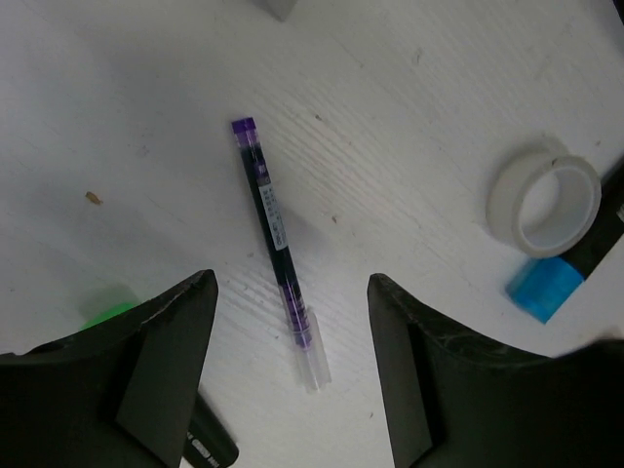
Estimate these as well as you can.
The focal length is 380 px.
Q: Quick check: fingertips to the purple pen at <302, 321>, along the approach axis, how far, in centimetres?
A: 0.8
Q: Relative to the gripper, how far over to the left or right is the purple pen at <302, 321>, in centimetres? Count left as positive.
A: -0.4
